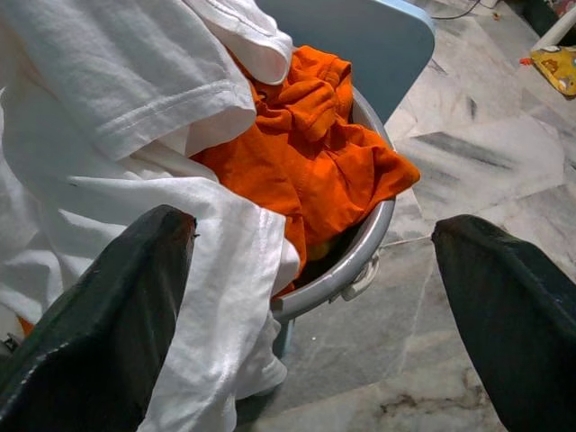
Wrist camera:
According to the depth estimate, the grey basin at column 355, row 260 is 270 millimeters from the camera.
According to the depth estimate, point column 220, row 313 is 187 millimeters from the camera.
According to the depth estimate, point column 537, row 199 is 1087 millimeters from the camera.
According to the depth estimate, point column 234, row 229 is 205 millimeters from the camera.
